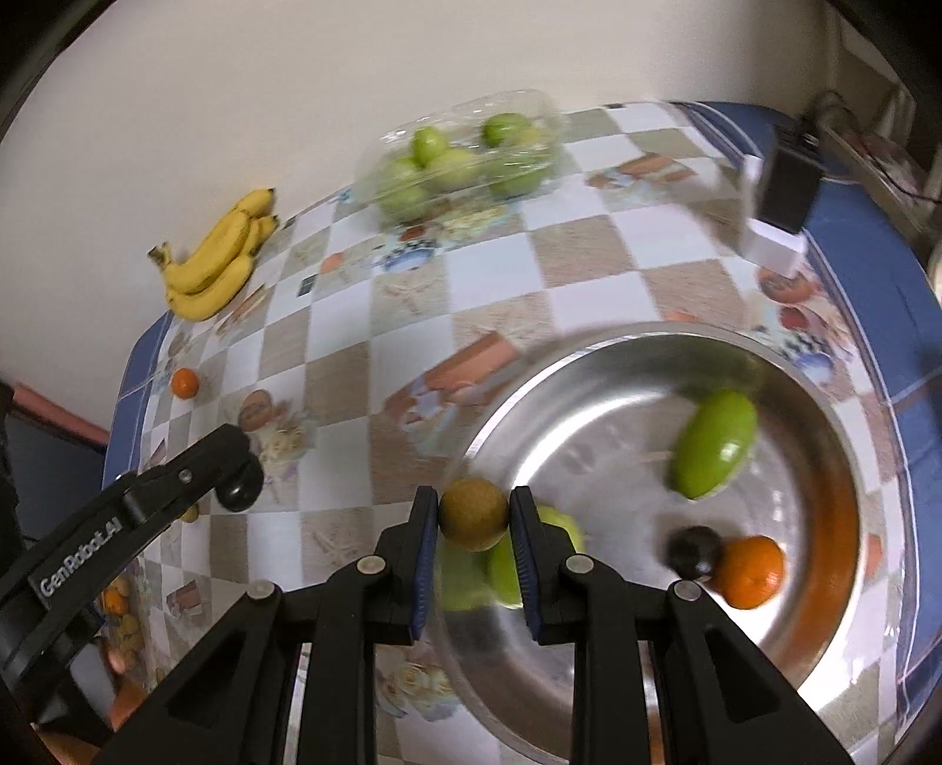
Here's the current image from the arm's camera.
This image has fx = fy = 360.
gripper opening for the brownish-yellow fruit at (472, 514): 2.5 centimetres.
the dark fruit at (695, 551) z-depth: 13.1 centimetres.
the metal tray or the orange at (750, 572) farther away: The metal tray.
